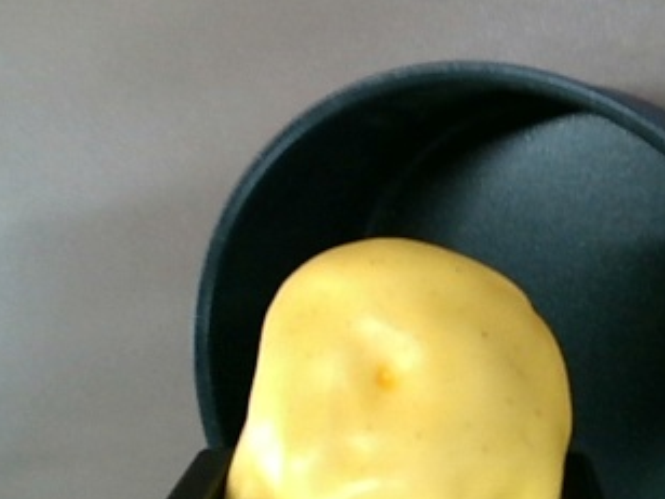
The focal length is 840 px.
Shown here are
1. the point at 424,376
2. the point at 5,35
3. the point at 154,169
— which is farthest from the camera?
the point at 5,35

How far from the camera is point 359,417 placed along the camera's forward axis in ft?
0.430

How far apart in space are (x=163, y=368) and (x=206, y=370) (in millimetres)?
130

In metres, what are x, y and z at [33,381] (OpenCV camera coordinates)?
(-0.142, 0.062, 0.431)

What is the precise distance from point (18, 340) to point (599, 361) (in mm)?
286

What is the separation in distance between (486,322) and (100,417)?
1.016 feet

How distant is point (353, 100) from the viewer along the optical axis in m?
0.225

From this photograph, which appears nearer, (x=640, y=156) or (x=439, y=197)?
(x=640, y=156)

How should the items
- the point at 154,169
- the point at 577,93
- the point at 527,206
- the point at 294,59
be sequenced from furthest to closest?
the point at 154,169
the point at 294,59
the point at 527,206
the point at 577,93

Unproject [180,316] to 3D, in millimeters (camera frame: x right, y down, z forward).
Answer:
(-64, 28, 374)

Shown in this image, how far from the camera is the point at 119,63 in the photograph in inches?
14.48

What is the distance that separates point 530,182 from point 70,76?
0.219 meters

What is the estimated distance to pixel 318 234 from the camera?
28.2 cm

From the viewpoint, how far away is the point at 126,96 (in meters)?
0.369

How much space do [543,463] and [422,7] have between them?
0.646 ft

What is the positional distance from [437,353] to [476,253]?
16.2 cm

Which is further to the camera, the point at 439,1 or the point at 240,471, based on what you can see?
the point at 439,1

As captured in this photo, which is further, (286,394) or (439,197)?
(439,197)

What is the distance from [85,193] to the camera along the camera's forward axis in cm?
39.1

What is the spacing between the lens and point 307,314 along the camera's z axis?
14.1 cm

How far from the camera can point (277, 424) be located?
0.138 metres

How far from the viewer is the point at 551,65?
26.8 centimetres

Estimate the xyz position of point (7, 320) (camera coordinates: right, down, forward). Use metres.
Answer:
(-0.155, 0.033, 0.433)
